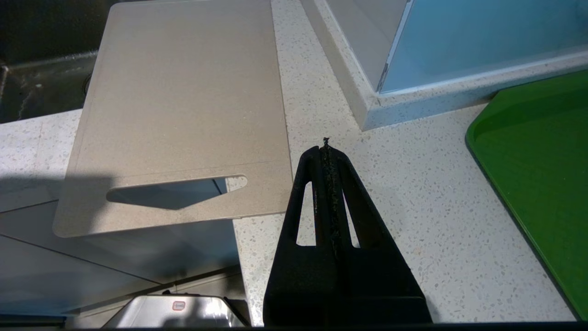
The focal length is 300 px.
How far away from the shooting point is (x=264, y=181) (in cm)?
31.6

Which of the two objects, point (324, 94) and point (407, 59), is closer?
point (407, 59)

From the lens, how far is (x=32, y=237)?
0.458m

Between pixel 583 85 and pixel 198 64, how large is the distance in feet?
1.580

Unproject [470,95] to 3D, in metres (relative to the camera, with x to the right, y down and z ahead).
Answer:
(0.206, -0.084, 0.341)

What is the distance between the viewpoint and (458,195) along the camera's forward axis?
31.1 centimetres

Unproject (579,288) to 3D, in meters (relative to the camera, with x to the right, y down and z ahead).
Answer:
(0.257, 0.111, 0.262)

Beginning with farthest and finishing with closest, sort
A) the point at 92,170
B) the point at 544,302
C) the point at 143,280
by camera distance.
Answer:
the point at 143,280, the point at 92,170, the point at 544,302

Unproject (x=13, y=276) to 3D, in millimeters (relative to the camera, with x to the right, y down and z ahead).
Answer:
(-567, 220, 580)

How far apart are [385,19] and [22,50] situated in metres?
0.819

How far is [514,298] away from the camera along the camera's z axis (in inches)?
10.37

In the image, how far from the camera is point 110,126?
1.149 feet

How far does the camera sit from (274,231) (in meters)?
0.299

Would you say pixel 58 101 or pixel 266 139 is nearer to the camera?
pixel 266 139

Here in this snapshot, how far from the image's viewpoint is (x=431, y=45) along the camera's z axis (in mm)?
272

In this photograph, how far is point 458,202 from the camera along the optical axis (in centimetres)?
30.7

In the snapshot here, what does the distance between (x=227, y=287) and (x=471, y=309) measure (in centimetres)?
95.8

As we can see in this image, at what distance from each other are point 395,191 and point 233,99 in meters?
0.221

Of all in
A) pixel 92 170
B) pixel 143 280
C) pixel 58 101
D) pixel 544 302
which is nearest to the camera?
pixel 544 302

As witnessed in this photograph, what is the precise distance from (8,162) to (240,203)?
0.921 feet

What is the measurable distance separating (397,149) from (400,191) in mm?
51

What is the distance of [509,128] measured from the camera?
0.348 meters
